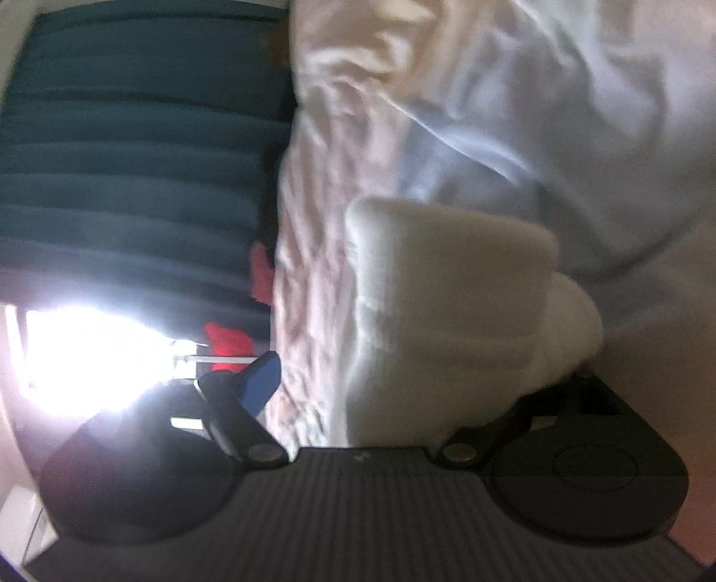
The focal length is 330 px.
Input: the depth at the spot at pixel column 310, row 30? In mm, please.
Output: 428 millimeters
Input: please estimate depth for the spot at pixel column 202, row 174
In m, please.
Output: 1.400 meters
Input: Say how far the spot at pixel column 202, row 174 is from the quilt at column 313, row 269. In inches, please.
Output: 50.1 inches
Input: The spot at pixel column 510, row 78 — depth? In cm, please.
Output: 15.2 centimeters
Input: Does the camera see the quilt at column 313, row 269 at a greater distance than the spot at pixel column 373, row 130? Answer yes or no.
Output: yes
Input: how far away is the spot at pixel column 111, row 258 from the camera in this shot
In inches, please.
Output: 51.5 inches
